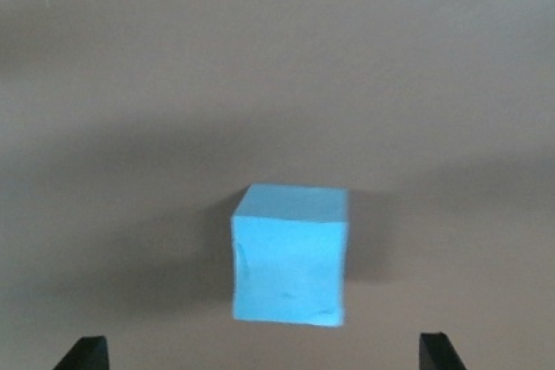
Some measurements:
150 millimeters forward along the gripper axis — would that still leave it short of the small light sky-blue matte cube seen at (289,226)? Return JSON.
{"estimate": false}

